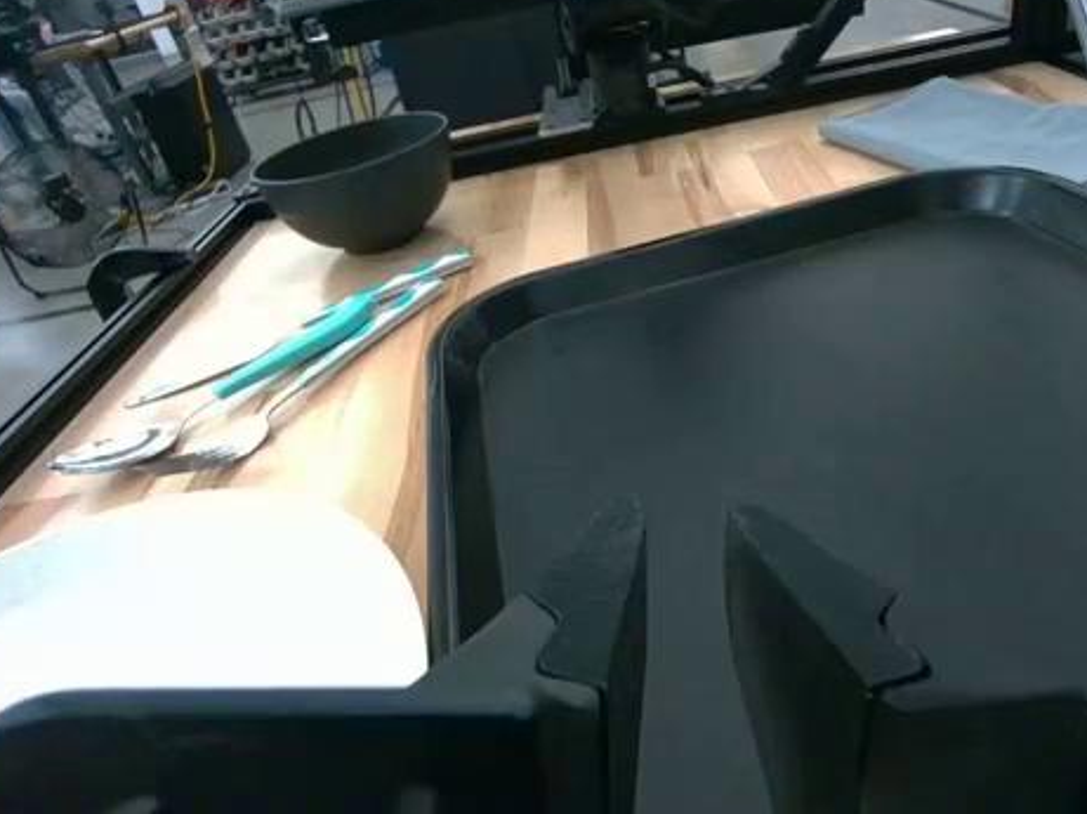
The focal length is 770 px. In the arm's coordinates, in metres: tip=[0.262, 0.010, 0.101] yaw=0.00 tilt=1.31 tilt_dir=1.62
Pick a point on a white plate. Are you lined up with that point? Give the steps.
White plate: pixel (227, 588)
Spot straight below the gripper: below the picture
Offset right in the picture ≈ -0.201 m
Offset up in the picture ≈ 0.133 m
Picture right, in the arm's axes = (cos(yaw), sin(yaw)) = (cos(0.00), sin(0.00)) = (1.000, 0.000)
Picture up, in the arm's axes = (-sin(yaw), cos(yaw)) = (0.000, 1.000)
Move = offset right × picture right + offset up × picture up = -0.201 × (1.000, 0.000) + 0.133 × (0.000, 1.000) = (-0.201, 0.133) m
New position = tip + move = (0.262, 0.010) + (-0.201, 0.133) = (0.061, 0.143) m
Length of the move = √((-0.201)² + 0.133²) = 0.241 m
Lined up (within 0.02 m)? 0.241 ≥ 0.02, so no
